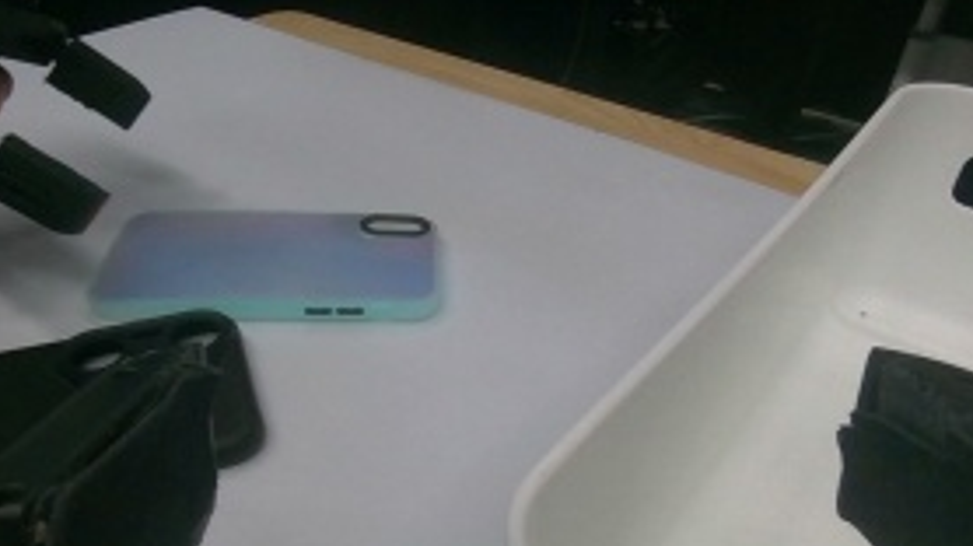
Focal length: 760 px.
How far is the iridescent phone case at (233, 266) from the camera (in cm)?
34.2
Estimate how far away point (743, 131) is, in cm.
190.8
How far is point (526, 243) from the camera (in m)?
0.366
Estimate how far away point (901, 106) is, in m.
0.270
